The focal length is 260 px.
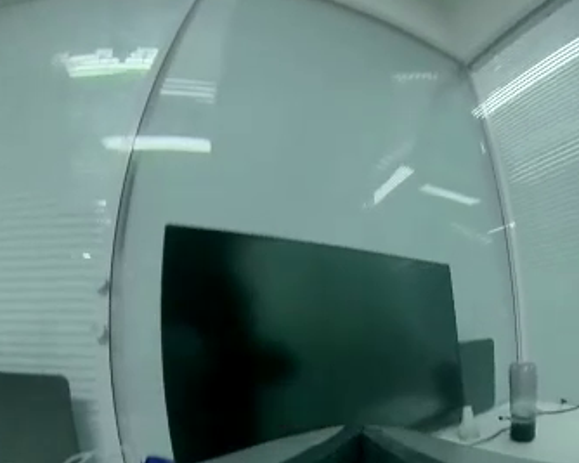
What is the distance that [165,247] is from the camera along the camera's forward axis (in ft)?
1.149

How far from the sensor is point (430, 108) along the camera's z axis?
3.020 feet

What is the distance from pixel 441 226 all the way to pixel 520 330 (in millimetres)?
522

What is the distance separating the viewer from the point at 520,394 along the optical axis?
37.5 cm

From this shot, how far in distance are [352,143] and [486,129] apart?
733 mm

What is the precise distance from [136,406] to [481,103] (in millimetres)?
1638

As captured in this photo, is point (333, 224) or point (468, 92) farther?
point (468, 92)

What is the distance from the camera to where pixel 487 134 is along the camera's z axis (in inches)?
37.80

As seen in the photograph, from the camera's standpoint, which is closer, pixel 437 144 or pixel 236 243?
pixel 236 243

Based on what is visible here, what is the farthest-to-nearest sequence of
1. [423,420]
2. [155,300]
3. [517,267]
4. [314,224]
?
[517,267], [314,224], [155,300], [423,420]

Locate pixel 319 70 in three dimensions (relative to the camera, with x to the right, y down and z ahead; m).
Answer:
(0.075, -0.532, 0.839)

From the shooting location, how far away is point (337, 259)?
44.3cm

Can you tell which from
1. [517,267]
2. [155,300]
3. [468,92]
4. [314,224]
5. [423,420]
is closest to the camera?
[423,420]

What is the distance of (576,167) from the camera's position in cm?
56.3

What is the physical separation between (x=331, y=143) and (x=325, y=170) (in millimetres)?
97

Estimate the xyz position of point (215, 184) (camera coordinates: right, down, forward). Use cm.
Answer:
(-17.2, -11.1, 64.4)

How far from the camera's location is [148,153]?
0.639 metres

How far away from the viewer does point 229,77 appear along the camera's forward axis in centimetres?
75.6

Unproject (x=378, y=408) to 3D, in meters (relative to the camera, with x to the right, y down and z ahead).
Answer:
(0.144, 0.305, 0.365)

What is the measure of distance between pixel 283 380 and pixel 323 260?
7.85 inches

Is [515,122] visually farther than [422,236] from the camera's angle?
Yes

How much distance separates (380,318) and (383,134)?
619 mm

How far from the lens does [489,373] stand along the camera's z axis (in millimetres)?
559
